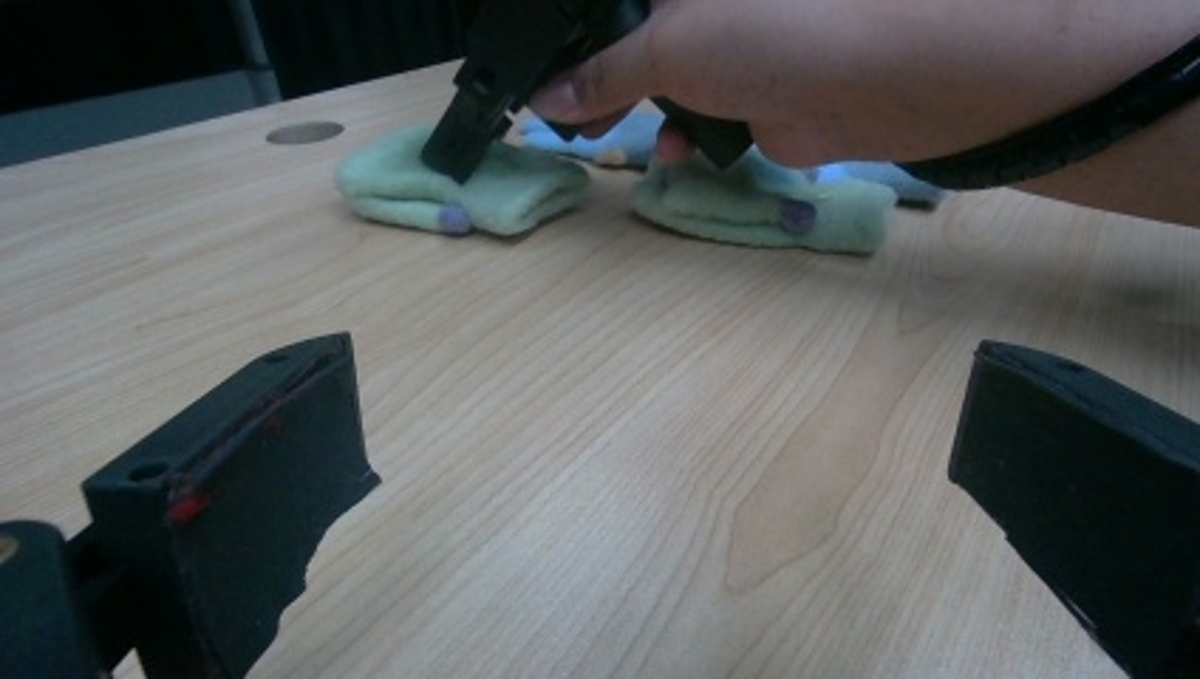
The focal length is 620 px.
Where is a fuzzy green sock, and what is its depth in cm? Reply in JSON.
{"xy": [527, 185], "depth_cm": 28.4}
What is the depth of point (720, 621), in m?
0.135
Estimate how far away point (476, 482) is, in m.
0.167
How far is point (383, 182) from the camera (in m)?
0.290
